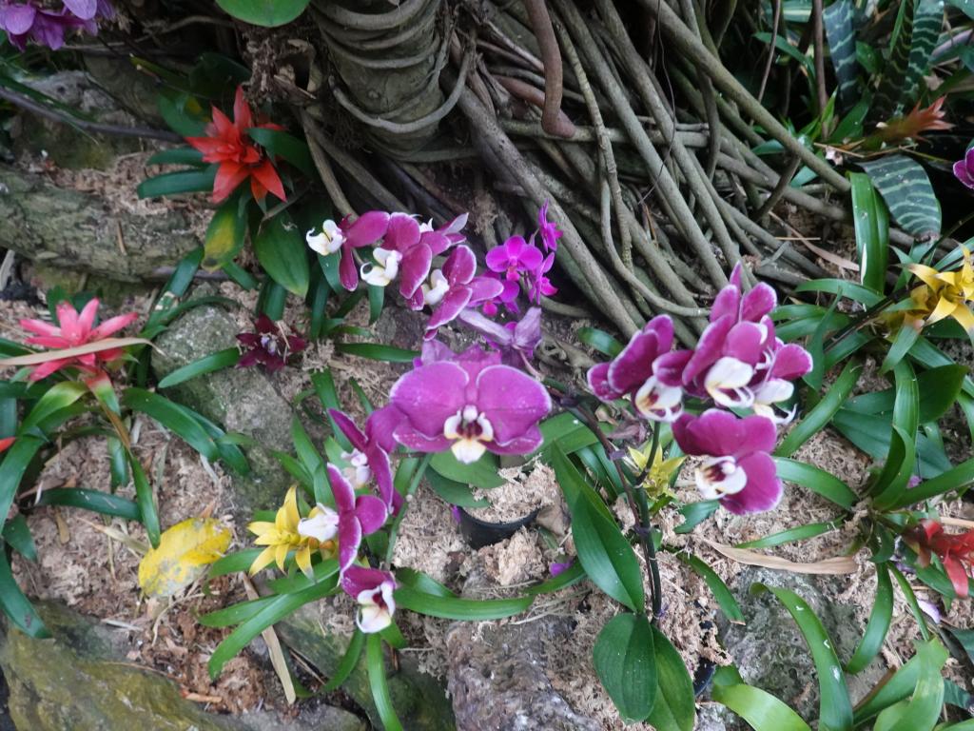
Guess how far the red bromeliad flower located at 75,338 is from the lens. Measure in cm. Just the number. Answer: 59.9
